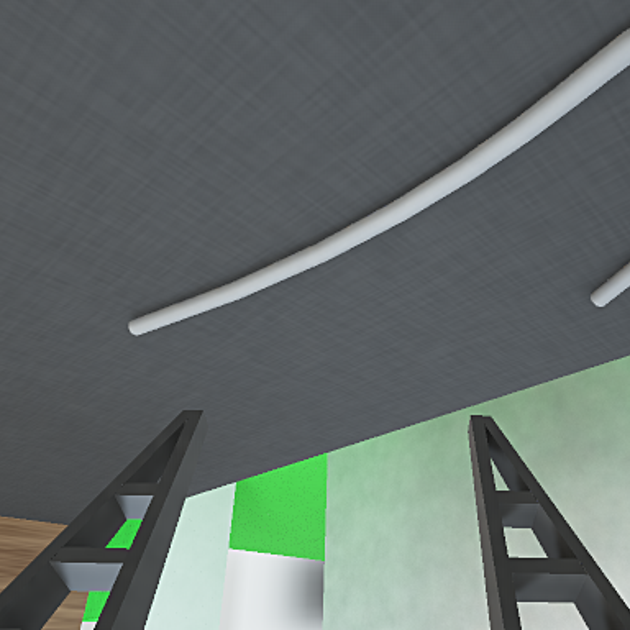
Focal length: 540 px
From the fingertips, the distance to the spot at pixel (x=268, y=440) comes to 26.7 centimeters.
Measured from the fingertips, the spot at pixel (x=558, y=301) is 14.6 centimeters away.
